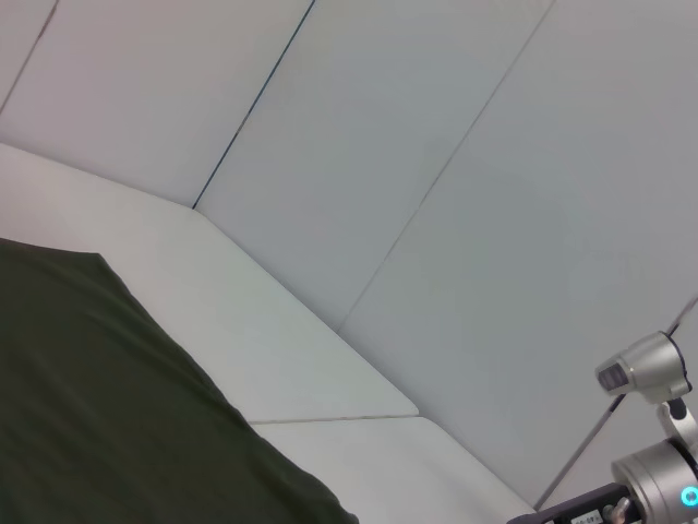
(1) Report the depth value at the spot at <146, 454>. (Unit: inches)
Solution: I'd say 18.3 in.
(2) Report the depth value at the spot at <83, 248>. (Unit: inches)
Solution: I'd say 29.2 in.
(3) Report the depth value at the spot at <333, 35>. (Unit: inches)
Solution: I'd say 43.3 in.
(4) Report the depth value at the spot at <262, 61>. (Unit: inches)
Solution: I'd say 44.2 in.
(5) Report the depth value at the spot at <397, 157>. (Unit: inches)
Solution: I'd say 39.8 in.
